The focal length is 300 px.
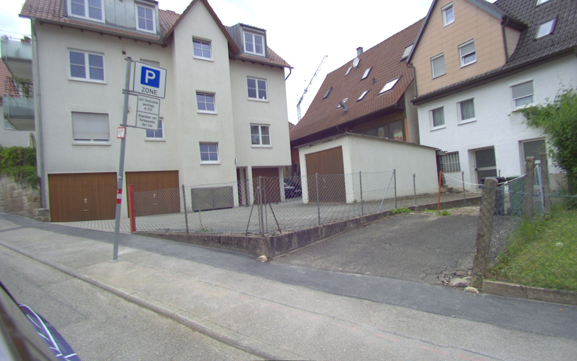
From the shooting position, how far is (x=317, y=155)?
41.0ft

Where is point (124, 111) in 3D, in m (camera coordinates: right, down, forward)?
(-7.53, -3.12, 14.16)

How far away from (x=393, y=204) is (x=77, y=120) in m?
13.5

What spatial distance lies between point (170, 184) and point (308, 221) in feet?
34.5

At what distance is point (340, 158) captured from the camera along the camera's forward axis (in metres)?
11.3

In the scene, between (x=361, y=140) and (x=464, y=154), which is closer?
(x=361, y=140)

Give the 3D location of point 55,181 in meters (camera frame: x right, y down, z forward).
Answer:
(-9.71, 0.09, 12.72)

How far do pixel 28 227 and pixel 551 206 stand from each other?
15.0 metres

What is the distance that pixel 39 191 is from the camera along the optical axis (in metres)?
12.3

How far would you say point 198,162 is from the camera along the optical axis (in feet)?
49.0

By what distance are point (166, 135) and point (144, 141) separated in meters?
1.12

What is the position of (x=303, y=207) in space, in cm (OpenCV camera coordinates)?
(69, 93, 1044)

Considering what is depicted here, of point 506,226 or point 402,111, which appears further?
point 402,111

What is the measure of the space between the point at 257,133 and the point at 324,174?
24.8ft

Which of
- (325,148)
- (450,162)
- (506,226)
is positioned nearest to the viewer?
(506,226)

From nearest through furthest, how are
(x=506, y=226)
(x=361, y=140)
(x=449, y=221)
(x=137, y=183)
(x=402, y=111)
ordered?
1. (x=506, y=226)
2. (x=449, y=221)
3. (x=361, y=140)
4. (x=137, y=183)
5. (x=402, y=111)

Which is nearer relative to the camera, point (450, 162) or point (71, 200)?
point (71, 200)

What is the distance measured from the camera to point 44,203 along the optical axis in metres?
12.3

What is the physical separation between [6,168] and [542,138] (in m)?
22.9

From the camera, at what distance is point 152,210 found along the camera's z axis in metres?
14.6

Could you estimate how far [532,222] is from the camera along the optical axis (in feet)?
18.3

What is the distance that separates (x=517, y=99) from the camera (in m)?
12.7

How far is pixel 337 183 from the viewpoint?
37.8ft
